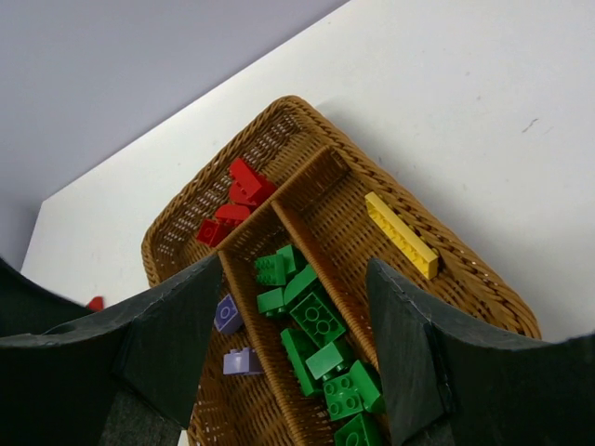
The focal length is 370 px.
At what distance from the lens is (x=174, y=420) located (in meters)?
0.10

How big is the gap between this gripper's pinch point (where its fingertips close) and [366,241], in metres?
0.24

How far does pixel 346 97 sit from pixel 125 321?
0.46 meters

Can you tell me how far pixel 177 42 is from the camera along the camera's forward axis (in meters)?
0.61

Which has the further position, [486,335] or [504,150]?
[504,150]

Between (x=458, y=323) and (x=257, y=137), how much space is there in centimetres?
42.5

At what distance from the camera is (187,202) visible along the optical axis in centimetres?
48.9

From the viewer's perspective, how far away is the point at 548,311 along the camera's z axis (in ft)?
0.91

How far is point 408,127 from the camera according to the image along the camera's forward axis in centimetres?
41.7

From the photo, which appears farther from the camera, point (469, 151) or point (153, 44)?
point (153, 44)

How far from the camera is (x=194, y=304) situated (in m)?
0.12

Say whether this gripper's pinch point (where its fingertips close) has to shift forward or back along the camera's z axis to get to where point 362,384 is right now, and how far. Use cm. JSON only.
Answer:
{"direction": "forward", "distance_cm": 14.1}

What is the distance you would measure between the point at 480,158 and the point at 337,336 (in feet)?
0.73

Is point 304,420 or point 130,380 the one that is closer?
point 130,380

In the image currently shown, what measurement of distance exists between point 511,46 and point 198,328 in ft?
1.43

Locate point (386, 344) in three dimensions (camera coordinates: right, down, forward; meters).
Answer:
(0.024, 0.037, 0.108)

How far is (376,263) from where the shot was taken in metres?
0.14

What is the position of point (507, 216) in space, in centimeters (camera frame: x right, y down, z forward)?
(17.9, -0.4, 32.2)

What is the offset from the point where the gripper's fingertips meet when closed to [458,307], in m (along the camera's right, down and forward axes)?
(0.133, 0.053, 0.153)

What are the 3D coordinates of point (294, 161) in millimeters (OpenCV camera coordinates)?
(-14, -78, 476)

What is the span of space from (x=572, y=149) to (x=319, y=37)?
40.5 cm

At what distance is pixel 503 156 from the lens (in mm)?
346

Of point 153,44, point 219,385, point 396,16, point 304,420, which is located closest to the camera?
point 304,420

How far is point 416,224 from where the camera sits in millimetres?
308

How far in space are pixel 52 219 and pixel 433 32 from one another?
2.817ft

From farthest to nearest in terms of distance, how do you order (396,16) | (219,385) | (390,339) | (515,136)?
1. (396,16)
2. (219,385)
3. (515,136)
4. (390,339)

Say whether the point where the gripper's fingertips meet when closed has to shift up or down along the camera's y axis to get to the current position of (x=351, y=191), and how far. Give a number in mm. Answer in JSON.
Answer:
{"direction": "up", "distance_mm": 51}
